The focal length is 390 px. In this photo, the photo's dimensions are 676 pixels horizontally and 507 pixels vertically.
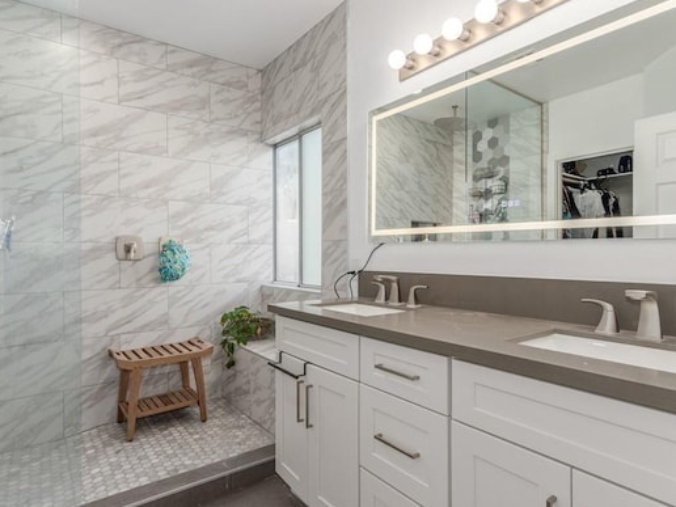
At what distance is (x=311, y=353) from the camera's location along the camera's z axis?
1611mm

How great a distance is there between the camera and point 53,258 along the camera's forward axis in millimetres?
1800

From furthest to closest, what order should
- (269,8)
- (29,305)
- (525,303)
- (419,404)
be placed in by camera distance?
(269,8)
(29,305)
(525,303)
(419,404)

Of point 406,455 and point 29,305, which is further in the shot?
point 29,305

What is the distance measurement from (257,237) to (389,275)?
153cm

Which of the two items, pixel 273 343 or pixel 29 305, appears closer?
pixel 29 305

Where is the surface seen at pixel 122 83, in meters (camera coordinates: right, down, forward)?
(-1.44, -1.14, 2.59)

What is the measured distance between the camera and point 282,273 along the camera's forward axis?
3.27 meters

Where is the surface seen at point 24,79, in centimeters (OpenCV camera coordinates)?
(-145, -81, 178)

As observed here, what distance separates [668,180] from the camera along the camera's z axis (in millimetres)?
1161

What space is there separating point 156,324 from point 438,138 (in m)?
2.19

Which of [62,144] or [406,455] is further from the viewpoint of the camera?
[62,144]

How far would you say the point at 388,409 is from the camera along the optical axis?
1242mm

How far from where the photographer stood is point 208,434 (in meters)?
2.36

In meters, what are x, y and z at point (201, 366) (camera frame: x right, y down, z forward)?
(-0.90, 0.74, 2.54)

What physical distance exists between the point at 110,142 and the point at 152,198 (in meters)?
0.43

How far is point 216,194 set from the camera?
117 inches

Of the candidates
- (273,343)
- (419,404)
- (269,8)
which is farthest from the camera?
(273,343)

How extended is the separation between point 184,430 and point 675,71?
280 centimetres

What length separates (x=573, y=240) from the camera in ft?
4.46

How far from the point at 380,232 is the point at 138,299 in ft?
5.71

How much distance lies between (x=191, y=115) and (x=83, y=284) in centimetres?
139

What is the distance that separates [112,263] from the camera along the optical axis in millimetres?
2552
